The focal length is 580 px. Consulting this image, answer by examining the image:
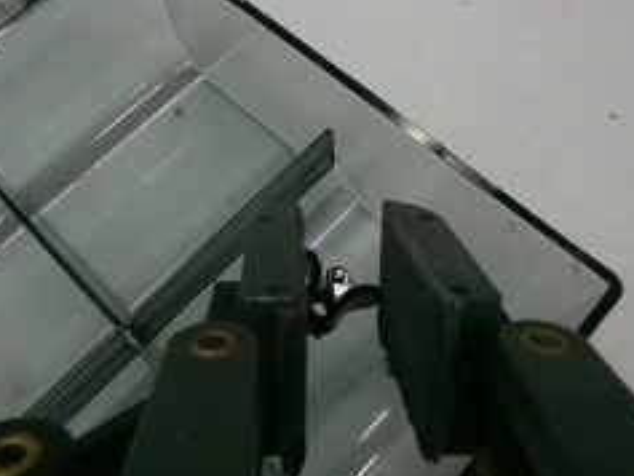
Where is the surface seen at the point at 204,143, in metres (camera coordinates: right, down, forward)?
(-0.031, -0.026, 0.155)

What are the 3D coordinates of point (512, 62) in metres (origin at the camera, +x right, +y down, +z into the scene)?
(0.055, -0.050, 0.165)

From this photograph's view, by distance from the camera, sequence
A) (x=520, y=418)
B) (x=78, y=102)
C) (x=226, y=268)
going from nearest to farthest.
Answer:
(x=520, y=418) → (x=226, y=268) → (x=78, y=102)

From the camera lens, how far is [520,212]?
0.321ft

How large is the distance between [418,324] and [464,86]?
0.099 metres

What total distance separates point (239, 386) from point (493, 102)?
124 millimetres

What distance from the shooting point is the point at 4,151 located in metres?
0.155

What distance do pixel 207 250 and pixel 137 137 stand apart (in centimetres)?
5.8

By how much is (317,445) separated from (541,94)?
11.0cm

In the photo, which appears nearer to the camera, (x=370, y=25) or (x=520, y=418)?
(x=520, y=418)

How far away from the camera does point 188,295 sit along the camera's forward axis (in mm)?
126

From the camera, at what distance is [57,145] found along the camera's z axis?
15.5cm

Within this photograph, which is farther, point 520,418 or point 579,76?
point 579,76

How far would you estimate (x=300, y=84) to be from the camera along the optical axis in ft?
0.398

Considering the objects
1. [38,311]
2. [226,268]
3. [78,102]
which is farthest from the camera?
[78,102]

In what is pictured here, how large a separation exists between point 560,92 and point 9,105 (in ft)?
0.507

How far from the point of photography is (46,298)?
140mm

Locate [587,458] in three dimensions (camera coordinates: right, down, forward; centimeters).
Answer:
(2.4, 2.0, 5.4)

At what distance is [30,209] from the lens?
0.145 metres

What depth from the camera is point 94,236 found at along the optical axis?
5.73 inches

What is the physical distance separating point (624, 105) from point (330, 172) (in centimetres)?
8.4

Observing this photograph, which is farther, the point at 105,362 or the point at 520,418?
the point at 105,362

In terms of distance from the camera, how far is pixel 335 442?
12.8cm
